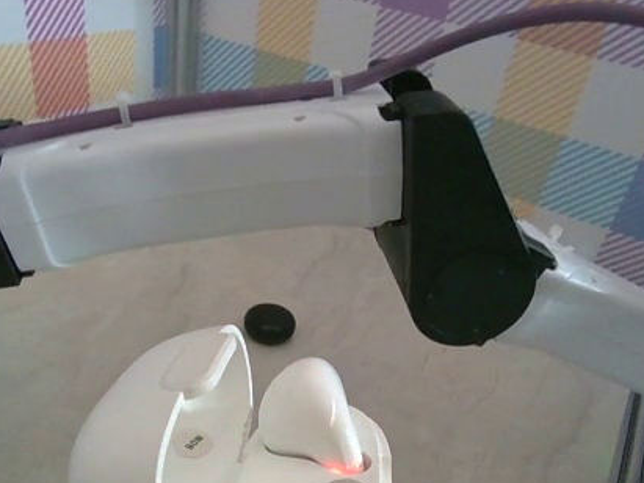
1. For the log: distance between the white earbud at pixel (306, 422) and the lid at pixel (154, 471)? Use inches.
1 in
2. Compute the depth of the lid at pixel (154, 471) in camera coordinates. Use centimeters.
6 cm
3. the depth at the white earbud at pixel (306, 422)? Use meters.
0.09 m
